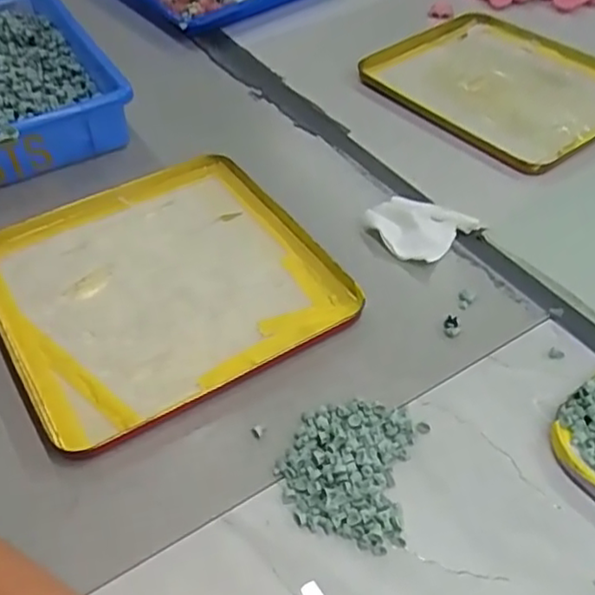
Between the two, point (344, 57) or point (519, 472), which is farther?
point (344, 57)

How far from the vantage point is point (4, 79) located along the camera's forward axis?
0.735m

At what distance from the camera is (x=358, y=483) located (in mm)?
382

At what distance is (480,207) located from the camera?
0.577 m

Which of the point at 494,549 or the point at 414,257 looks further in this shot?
the point at 414,257

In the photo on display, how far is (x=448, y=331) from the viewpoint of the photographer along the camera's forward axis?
1.558 ft

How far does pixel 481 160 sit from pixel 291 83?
0.241 meters

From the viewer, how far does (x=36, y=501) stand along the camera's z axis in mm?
394

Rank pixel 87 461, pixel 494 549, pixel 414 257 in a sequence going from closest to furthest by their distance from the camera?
pixel 494 549
pixel 87 461
pixel 414 257

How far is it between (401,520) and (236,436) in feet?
0.385

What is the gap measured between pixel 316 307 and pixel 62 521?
22.9 centimetres

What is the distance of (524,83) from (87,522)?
0.593 metres

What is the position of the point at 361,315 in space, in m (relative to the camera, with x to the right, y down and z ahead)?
(0.047, 0.014, 0.484)

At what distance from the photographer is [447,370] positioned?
0.456 metres

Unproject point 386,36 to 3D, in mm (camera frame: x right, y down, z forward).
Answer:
(104, -303, 785)

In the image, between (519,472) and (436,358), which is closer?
(519,472)

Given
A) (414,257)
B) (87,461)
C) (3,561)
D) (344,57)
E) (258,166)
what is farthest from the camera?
(344,57)

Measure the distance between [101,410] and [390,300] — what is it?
0.226m

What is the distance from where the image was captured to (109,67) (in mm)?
697

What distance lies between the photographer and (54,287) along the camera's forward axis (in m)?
0.524

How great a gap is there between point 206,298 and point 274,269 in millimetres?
58

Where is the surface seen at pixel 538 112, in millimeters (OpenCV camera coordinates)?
(236, -181, 658)

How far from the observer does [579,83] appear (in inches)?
27.00
